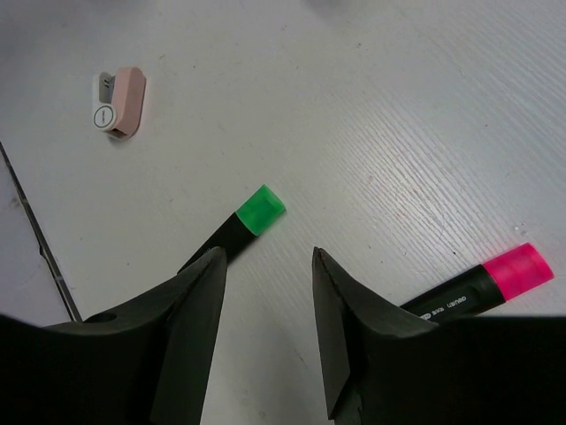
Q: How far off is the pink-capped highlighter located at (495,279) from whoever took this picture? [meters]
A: 0.217
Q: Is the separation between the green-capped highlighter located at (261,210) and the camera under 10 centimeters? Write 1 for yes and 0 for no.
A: 0
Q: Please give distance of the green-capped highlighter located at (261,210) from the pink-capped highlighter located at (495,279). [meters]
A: 0.166
